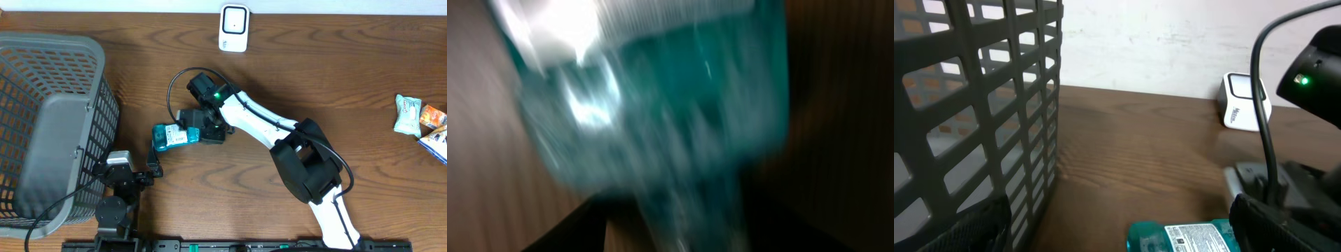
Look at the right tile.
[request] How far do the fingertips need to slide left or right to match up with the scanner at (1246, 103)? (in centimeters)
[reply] The left-right offset of the scanner at (1246, 103) with respect to the end effector is 25.1 cm to the right.
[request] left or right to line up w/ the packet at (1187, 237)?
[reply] With respect to the fingers, the packet at (1187, 237) is located on the right.
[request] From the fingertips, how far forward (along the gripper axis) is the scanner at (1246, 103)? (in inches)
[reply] Along the tool axis, the scanner at (1246, 103) sits beyond the tool tip by 13.8 in.
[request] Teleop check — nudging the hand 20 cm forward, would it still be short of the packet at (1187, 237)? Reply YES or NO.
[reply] NO.
